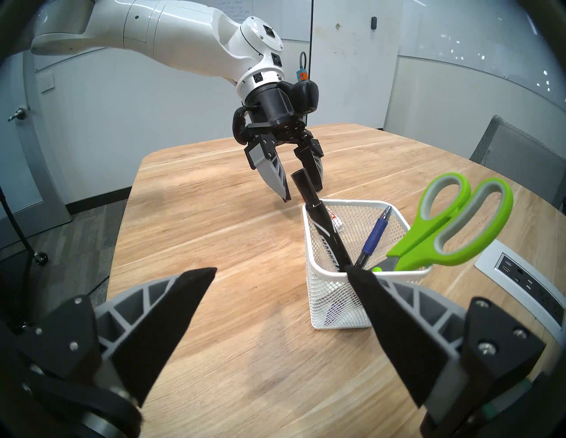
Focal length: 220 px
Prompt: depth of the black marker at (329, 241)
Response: 189 mm.

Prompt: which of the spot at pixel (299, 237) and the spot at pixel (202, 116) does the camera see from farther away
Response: The spot at pixel (202, 116).

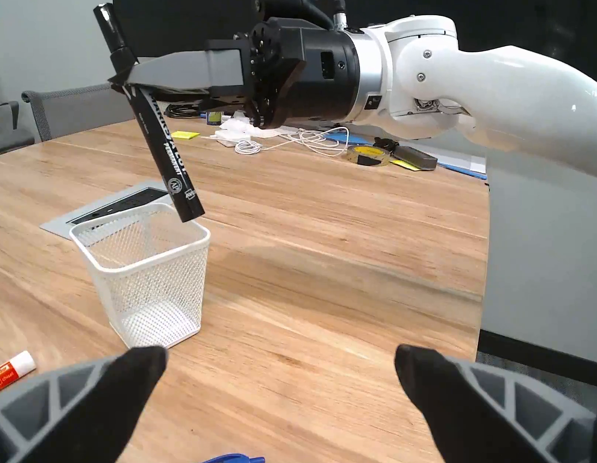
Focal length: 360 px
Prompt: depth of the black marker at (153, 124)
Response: 245 mm.

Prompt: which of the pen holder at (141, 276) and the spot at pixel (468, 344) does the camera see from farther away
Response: The spot at pixel (468, 344).

